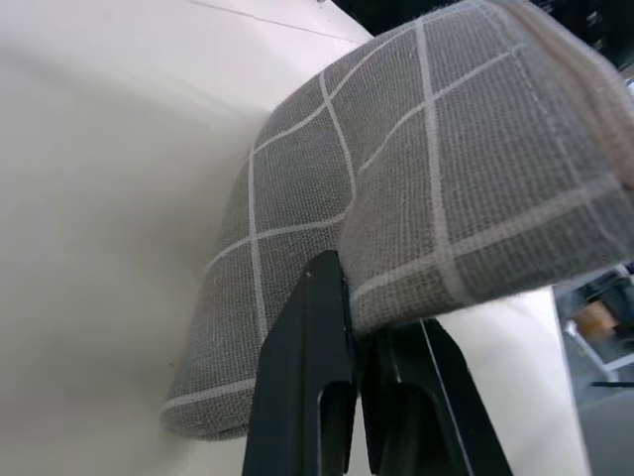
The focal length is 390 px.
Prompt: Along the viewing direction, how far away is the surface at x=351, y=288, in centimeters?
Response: I'd say 7.0 cm.

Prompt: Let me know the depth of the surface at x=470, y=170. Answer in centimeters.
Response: Its depth is about 6.4 cm.

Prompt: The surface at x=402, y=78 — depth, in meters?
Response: Its depth is about 0.099 m.

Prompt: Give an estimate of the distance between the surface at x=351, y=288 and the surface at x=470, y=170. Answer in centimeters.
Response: 2.8 cm or so.

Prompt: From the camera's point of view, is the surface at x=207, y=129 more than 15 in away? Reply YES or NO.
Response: NO

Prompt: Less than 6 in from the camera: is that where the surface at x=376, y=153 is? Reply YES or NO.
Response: YES

